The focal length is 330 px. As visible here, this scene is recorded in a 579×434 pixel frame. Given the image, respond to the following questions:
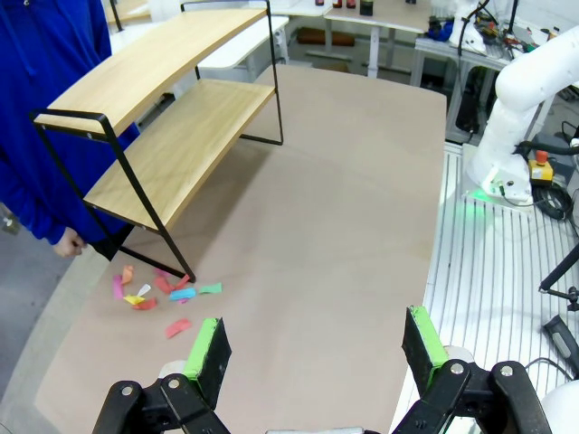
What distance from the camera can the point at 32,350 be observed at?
1303 millimetres

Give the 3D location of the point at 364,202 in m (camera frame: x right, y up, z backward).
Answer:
(0.146, 0.043, -0.670)

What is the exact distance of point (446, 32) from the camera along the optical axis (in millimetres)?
1583

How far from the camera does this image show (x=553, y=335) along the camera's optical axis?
55.0cm

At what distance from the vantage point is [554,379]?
1.665ft

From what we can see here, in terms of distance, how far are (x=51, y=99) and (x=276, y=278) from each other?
1.905 ft

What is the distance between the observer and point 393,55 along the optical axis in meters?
2.755

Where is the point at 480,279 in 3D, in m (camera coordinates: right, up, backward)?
(0.450, -0.137, -0.695)

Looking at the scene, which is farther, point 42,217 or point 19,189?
point 42,217

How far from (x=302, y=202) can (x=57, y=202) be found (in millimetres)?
600

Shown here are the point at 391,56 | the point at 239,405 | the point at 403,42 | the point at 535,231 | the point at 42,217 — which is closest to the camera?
the point at 239,405

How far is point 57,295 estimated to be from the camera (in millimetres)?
1496

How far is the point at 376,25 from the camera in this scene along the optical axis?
1717 millimetres

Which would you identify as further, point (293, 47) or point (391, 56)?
point (293, 47)

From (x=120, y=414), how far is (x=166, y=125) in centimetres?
62.2

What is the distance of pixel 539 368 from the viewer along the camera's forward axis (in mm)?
533

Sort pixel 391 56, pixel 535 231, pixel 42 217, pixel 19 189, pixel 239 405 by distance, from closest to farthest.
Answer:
1. pixel 239 405
2. pixel 19 189
3. pixel 42 217
4. pixel 535 231
5. pixel 391 56

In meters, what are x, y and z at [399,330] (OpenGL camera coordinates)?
(0.174, -0.177, -0.502)

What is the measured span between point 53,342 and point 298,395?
1.603m

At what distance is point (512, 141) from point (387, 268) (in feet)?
1.721

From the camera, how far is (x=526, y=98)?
0.578 m

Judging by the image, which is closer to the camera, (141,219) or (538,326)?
(141,219)

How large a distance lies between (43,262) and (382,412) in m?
2.078
